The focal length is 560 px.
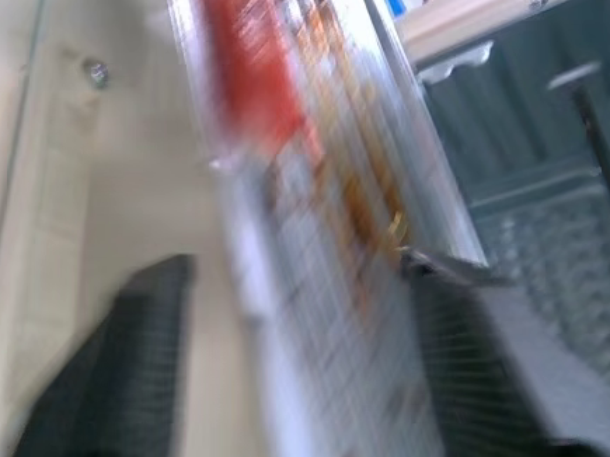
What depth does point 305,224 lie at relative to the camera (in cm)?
11.5

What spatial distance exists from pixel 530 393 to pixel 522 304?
0.062 ft

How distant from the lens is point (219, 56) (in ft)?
0.351

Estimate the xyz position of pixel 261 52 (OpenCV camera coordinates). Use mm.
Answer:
(-8, -34, 105)

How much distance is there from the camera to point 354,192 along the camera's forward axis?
0.143 meters

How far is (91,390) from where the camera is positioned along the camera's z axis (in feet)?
0.212

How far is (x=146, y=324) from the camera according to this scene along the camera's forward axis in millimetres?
74

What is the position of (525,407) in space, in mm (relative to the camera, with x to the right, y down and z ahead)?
(24, 19, 62)

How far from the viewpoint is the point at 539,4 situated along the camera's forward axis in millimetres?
281

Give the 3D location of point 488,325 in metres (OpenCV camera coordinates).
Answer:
(0.023, 0.012, 0.071)

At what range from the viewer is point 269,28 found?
108 millimetres

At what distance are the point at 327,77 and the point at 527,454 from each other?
0.121 m

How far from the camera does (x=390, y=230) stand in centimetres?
15.5

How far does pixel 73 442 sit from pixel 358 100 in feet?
0.442

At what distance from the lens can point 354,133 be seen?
15.9 centimetres
